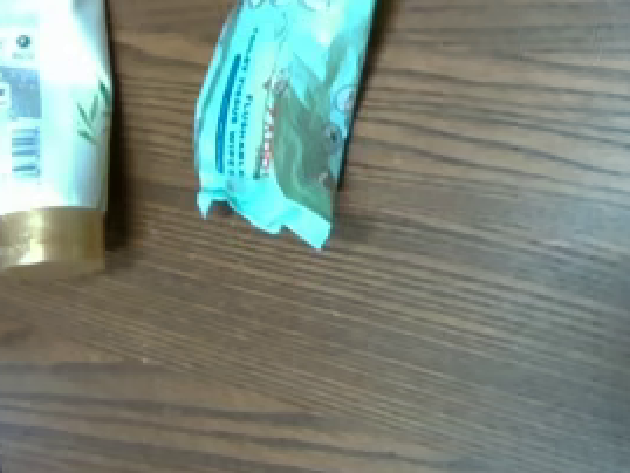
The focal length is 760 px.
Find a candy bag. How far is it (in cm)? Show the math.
Location: (277, 104)
Edges: (212, 65), (355, 93)
Apparent size = √((355 − 212)² + (93 − 65)²) = 146 px
Actual size ≈ 6.0 cm
Distance from the camera = focal length × actual size ÷ apparent size = 760 × 6.0 ÷ 146 = 31.2 cm
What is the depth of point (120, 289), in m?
0.386
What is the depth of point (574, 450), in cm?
28.6
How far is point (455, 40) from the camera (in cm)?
31.0
